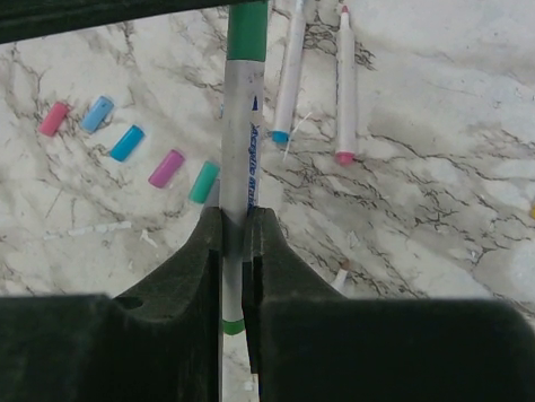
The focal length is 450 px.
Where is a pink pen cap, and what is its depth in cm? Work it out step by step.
Location: (174, 158)
Endpoints: (154, 186), (179, 153)
Size in the image = √((179 - 154)² + (186 - 153)²) = 41 px
Actual size ≈ 3.2 cm
Distance = focal length · actual size / size in the image = 450 · 3.2 / 41 = 35.1 cm
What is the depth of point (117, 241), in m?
0.35
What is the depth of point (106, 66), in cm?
38.3
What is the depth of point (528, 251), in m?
0.26
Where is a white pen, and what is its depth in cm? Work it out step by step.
Location: (344, 64)
Endpoints: (346, 165), (348, 10)
Size in the image = √((348 - 346)² + (165 - 10)²) = 155 px
Actual size ≈ 11.0 cm
Distance = focal length · actual size / size in the image = 450 · 11.0 / 155 = 31.9 cm
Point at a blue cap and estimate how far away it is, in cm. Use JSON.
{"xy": [279, 138], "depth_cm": 31.2}
